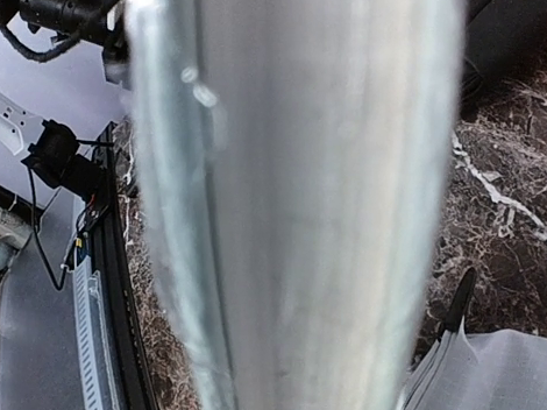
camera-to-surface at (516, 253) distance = 208 millimetres
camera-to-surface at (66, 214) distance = 709 millimetres
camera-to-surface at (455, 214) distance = 246 millimetres
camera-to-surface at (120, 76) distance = 328 millimetres
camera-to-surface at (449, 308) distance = 211 millimetres
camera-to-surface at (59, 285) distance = 577 millimetres
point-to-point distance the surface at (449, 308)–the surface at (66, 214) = 711 millimetres
